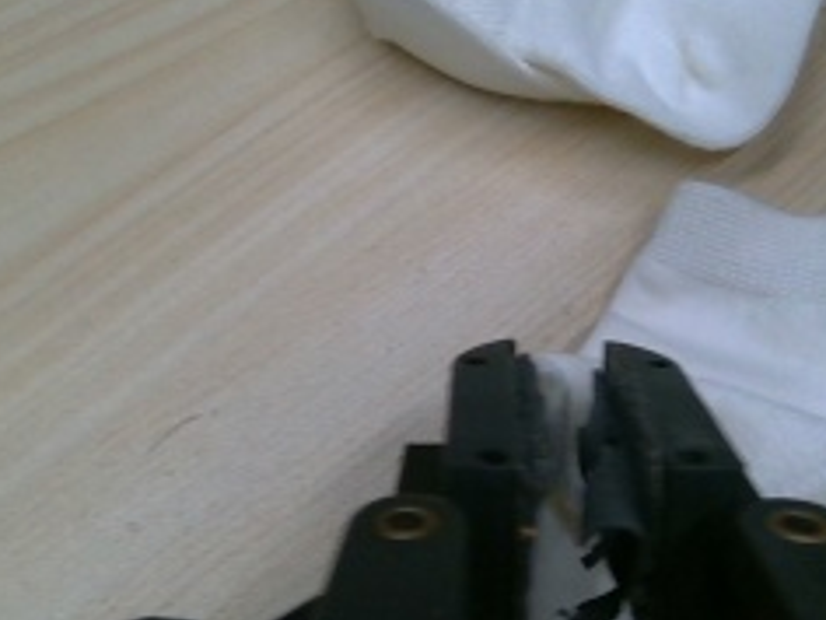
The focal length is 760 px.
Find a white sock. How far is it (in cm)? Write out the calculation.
Location: (663, 33)
Opposite edges: (411, 50), (803, 50)
Apparent size = 803 - 411 = 392 px
Real size ≈ 7.6 cm
Depth = focal length · real size / apparent size = 760 · 7.6 / 392 = 14.7 cm
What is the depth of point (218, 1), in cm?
16.6
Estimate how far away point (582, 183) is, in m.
0.15
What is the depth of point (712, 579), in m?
0.08
